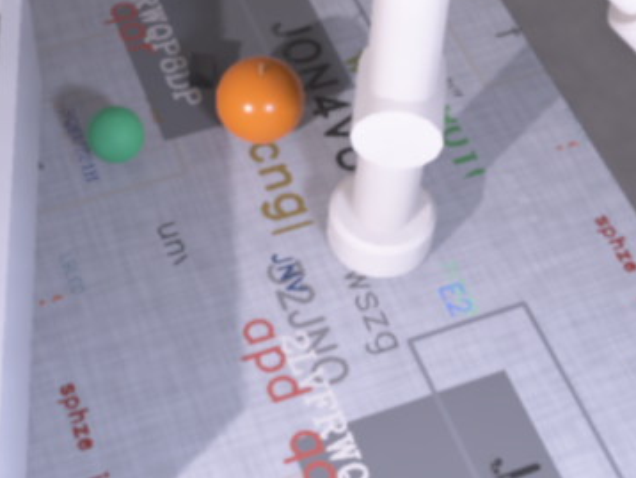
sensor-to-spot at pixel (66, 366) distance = 89.7 cm.
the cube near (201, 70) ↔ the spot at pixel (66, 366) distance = 24.4 cm.
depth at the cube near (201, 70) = 101.4 cm.
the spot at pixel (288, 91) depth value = 96.5 cm.
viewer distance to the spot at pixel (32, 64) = 96.6 cm.
